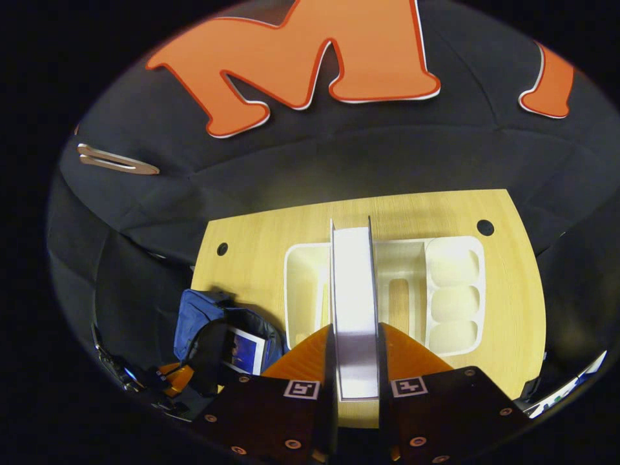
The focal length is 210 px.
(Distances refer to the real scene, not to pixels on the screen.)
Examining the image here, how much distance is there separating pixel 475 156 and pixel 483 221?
0.226 meters

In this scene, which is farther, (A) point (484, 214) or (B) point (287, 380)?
(A) point (484, 214)

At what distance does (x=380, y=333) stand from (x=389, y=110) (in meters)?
0.321

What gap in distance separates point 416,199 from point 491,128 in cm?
33.1

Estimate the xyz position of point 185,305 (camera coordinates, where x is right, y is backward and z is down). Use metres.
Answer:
(-0.375, -0.494, 0.229)

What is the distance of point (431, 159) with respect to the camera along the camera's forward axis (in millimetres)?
355

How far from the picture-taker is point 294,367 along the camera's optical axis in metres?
0.087

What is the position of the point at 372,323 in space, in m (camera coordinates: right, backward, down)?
(0.041, -0.126, 0.072)

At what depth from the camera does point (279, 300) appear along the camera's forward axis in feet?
1.754

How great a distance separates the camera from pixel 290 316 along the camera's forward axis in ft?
1.224

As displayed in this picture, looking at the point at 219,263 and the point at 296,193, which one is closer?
the point at 296,193

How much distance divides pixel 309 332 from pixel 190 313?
1.131 ft

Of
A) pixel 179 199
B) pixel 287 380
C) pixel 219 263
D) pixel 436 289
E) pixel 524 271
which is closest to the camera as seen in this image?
pixel 287 380

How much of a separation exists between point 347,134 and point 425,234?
0.344 meters

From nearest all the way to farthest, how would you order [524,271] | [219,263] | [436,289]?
1. [436,289]
2. [524,271]
3. [219,263]

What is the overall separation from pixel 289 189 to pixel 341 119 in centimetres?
28.1

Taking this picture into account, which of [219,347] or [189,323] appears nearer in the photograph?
[219,347]

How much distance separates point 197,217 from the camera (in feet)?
2.406

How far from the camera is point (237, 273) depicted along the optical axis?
63.0 centimetres

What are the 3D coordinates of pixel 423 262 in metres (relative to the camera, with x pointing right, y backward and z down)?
(0.187, -0.305, 0.057)

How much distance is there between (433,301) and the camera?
0.265 m

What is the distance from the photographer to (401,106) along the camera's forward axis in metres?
0.232

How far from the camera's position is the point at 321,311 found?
1.559 feet
